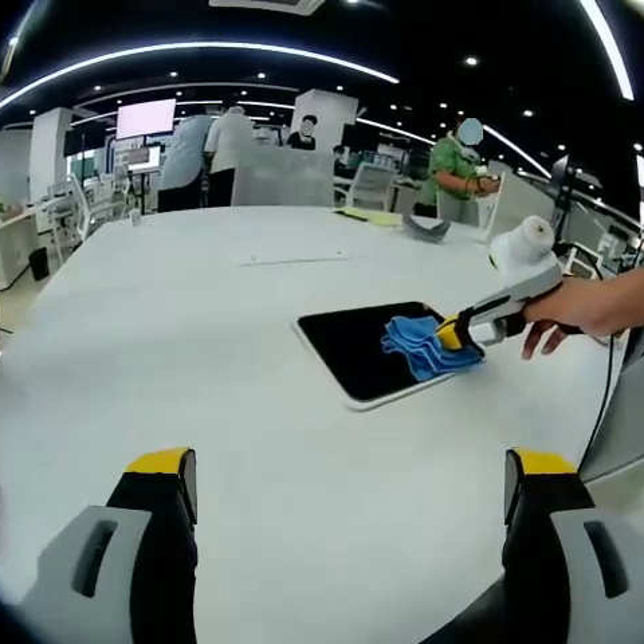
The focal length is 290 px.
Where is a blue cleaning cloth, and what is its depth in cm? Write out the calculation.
Location: (411, 336)
Opposite edges: (390, 320), (453, 371)
Span in the image = sqrt((453 - 390)^2 + (371 - 320)^2) = 81 px
Real span: about 10.6 cm
Distance = focal length * real span / span in the image = 290 * 10.6 / 81 = 38.0 cm
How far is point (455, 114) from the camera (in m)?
4.326
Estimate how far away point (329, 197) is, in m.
1.246
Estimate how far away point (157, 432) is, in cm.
20.3
